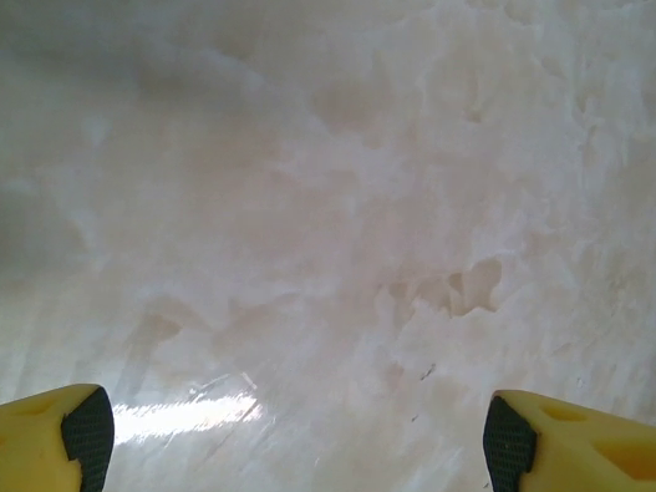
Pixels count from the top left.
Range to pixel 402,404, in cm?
21.5 cm, roughly.
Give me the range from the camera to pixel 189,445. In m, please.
About 0.150 m.
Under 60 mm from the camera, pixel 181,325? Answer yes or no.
no
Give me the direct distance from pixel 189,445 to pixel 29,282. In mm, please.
About 72 mm apart.
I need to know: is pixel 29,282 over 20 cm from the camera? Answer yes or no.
no
